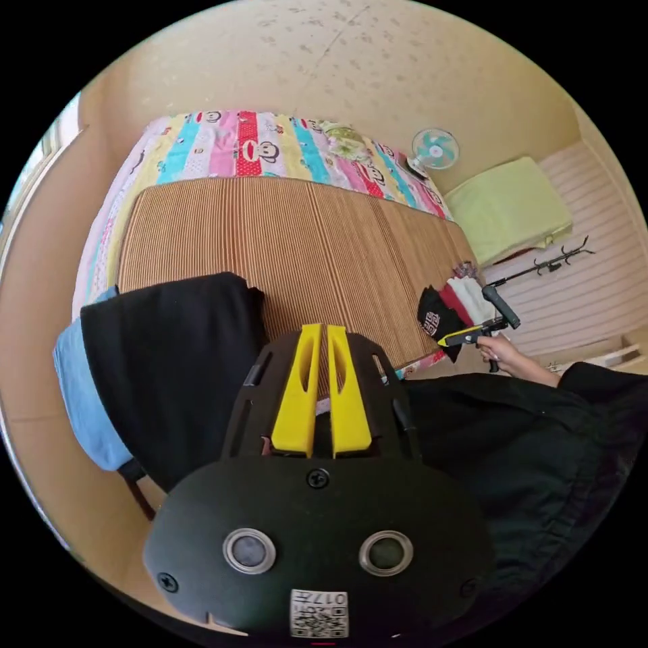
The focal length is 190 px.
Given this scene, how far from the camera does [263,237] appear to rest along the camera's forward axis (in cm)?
52.8

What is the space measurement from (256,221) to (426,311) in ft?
2.37

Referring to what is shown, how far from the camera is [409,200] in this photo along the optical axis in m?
0.96

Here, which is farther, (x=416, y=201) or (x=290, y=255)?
(x=416, y=201)

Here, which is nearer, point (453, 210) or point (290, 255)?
point (290, 255)

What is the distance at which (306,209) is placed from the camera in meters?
0.62

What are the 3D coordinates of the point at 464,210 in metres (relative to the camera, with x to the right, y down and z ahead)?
(1.675, -1.451, 1.659)

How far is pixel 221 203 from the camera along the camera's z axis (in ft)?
1.60

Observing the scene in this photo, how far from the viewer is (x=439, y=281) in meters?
0.86

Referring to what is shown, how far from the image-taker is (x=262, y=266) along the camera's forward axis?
510 millimetres

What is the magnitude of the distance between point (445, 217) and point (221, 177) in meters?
1.47

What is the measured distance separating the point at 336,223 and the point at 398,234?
1.134 feet

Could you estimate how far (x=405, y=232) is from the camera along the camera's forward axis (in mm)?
834

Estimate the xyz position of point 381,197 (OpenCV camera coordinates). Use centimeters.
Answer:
(29.3, -70.8, 84.0)

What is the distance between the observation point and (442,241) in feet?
3.23

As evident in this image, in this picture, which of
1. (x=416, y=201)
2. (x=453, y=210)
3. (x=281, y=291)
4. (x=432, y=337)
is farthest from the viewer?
(x=453, y=210)

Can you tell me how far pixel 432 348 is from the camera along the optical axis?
28.83 inches

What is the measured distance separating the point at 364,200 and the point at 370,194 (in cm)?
10.5

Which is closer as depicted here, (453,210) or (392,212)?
(392,212)

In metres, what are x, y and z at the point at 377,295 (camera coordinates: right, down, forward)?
(0.187, -0.126, 0.664)

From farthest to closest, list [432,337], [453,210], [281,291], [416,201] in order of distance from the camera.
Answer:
[453,210] → [416,201] → [432,337] → [281,291]

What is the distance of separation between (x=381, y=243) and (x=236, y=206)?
0.58 meters

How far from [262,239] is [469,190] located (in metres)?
2.57
